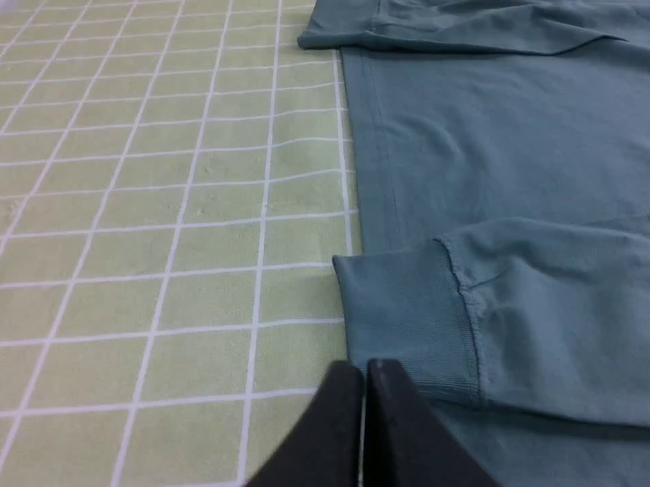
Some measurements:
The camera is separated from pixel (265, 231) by 13 inches.
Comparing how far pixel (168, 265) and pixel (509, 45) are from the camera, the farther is pixel (509, 45).
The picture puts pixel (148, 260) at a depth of 13 inches.
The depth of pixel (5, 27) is 23 inches.
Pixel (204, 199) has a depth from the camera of 14 inches.
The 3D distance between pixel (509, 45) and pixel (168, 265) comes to 13 inches.
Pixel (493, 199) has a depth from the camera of 14 inches.
